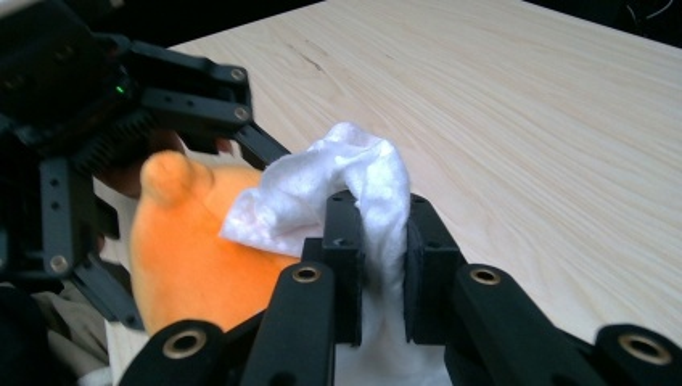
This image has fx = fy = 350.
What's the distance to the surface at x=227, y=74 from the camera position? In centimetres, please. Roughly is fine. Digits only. 17
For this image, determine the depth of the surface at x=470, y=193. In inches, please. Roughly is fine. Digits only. 10
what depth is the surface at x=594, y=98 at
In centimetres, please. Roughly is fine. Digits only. 33
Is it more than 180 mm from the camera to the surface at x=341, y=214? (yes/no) no
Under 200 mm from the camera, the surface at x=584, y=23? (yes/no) no
